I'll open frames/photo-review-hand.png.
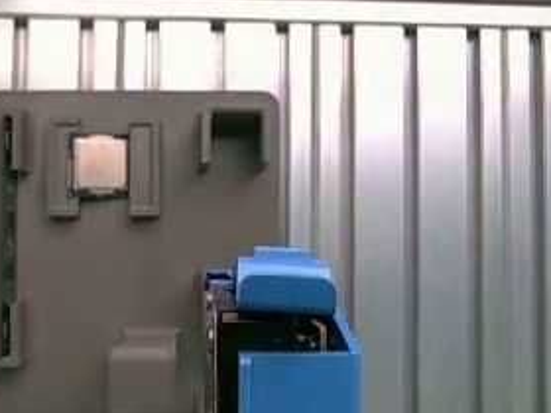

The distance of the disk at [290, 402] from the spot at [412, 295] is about thirty-six centimetres.
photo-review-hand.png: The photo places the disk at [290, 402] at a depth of thirteen centimetres.
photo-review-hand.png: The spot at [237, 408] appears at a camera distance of thirteen centimetres.
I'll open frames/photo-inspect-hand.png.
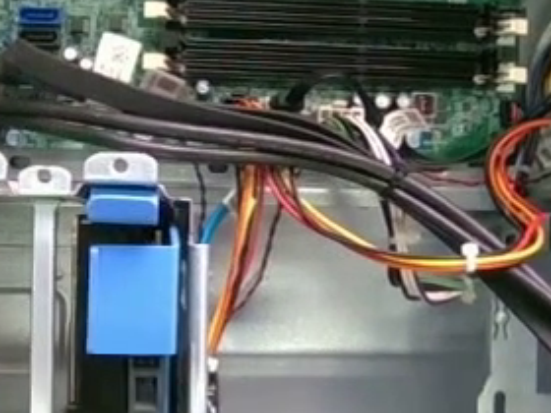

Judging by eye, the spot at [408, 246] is twenty-nine centimetres from the camera.
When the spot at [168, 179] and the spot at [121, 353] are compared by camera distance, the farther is the spot at [168, 179].
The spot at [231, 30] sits thirty-two centimetres from the camera.
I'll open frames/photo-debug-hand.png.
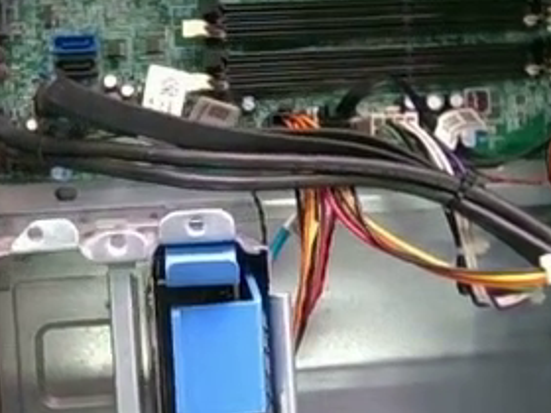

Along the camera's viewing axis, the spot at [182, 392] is eighteen centimetres out.
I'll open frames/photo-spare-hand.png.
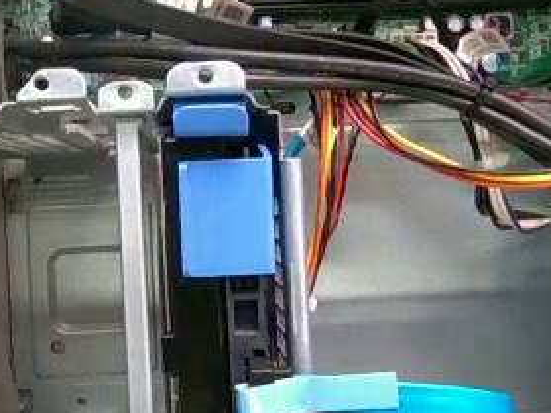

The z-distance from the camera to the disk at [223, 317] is eighteen centimetres.
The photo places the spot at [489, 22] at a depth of thirty-two centimetres.
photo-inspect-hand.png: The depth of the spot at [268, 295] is thirty-five centimetres.
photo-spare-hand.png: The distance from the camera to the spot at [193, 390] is eighteen centimetres.
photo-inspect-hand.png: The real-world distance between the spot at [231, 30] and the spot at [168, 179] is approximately eight centimetres.
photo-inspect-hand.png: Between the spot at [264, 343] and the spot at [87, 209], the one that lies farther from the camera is the spot at [264, 343].
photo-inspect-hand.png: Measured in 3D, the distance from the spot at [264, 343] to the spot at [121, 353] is seventeen centimetres.
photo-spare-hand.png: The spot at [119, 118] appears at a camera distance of seventeen centimetres.
